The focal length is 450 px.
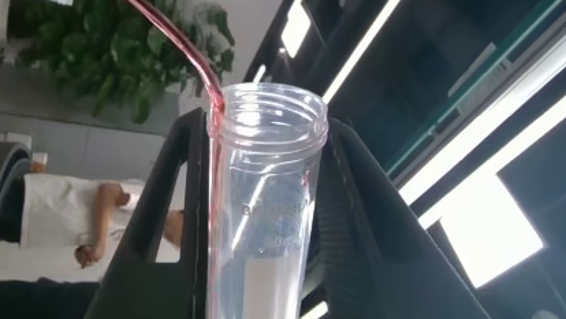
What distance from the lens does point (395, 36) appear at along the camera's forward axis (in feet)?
13.771

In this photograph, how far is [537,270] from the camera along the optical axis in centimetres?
316.9

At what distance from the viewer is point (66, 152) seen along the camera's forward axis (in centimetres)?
318.6

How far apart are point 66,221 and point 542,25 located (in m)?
2.978

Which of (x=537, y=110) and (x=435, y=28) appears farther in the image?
(x=435, y=28)

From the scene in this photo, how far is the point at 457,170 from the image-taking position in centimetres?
355.3

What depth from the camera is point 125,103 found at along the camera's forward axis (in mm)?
3037

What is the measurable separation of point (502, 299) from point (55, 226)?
3014 millimetres

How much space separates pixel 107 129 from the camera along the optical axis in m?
3.143

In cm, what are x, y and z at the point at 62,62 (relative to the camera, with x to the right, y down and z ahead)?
(-136.1, -59.8, 256.5)

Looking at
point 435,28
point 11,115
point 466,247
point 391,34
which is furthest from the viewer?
point 391,34

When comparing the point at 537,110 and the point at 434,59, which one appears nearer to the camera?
the point at 537,110

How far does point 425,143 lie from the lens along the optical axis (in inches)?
144.06

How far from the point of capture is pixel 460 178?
11.618 ft

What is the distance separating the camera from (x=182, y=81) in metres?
3.219

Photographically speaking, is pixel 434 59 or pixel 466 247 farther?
pixel 434 59

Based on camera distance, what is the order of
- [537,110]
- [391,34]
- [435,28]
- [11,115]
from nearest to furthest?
1. [11,115]
2. [537,110]
3. [435,28]
4. [391,34]

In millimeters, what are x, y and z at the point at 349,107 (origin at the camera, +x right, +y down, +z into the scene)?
(665, -541, 4710)

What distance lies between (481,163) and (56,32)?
118.39 inches

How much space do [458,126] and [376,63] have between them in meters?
1.298

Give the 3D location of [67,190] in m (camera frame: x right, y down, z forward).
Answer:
(-1.020, 0.150, 1.989)

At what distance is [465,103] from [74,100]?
285.8 centimetres

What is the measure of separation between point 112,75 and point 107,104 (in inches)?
12.41
